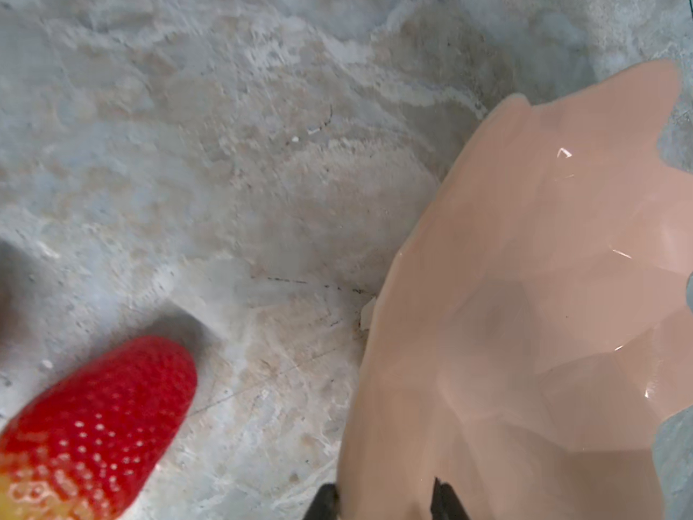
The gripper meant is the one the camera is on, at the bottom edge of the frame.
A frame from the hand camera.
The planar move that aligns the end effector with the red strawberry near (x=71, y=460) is 84 millimeters left and 6 millimeters up.
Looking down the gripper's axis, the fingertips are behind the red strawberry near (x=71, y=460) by 7 millimeters.
